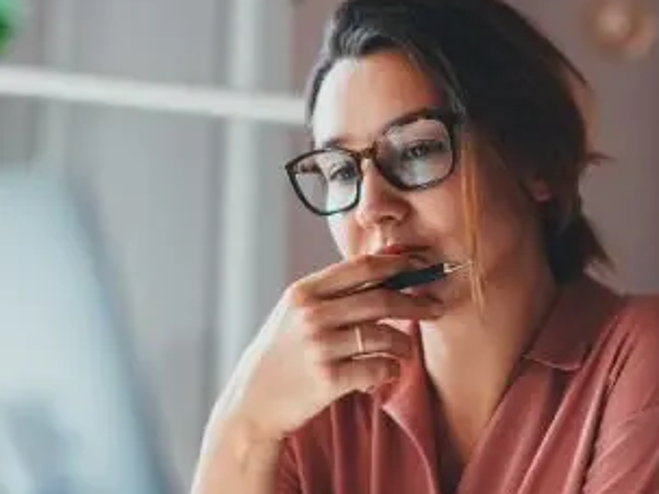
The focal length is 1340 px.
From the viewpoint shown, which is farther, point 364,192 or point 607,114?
point 607,114

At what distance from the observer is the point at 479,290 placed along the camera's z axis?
698mm

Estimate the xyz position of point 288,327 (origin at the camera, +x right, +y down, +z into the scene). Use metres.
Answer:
(-0.02, 0.04, 0.62)

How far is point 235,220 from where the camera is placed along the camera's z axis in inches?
31.7

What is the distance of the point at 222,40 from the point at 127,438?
1.63 feet

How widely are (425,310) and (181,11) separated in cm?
28

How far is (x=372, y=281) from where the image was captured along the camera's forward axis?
630mm

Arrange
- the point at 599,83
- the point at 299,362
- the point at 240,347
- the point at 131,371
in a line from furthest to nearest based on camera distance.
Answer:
1. the point at 599,83
2. the point at 240,347
3. the point at 299,362
4. the point at 131,371

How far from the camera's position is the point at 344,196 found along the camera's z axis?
672 mm

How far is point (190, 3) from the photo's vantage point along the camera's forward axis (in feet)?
2.67

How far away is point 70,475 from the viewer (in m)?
0.39

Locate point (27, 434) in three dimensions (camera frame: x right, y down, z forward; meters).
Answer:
(-0.09, 0.05, 0.39)

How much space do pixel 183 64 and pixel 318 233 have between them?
0.16 metres

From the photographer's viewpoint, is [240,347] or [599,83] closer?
[240,347]

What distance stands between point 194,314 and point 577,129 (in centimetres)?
24

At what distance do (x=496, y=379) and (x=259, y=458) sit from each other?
16cm

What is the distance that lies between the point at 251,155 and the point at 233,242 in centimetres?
6

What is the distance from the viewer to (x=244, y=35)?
0.85 m

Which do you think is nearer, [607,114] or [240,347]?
[240,347]

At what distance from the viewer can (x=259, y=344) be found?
0.63 meters

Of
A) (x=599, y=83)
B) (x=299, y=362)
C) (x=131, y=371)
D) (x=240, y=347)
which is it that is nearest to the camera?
(x=131, y=371)

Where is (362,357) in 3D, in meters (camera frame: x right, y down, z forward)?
(0.02, 0.05, 0.62)

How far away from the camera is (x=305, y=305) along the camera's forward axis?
2.03ft
